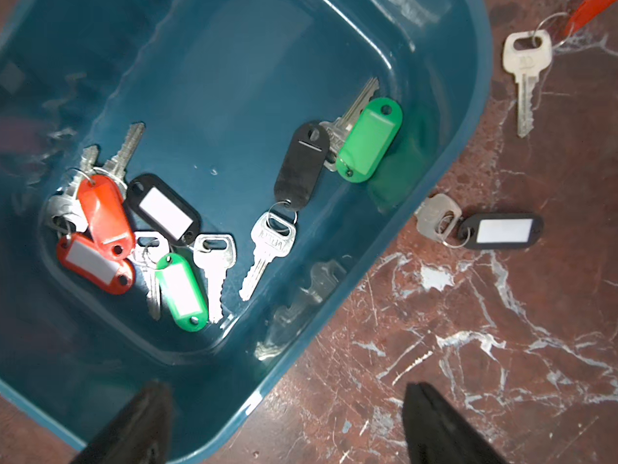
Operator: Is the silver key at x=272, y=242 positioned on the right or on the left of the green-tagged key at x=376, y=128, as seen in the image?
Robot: left
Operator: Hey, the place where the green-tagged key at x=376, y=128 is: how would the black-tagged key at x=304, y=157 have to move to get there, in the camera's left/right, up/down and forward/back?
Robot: right by 1.6 in, up by 0.6 in and back by 0.2 in
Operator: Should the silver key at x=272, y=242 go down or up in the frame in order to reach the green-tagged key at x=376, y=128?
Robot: up
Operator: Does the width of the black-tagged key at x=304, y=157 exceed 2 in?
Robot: no
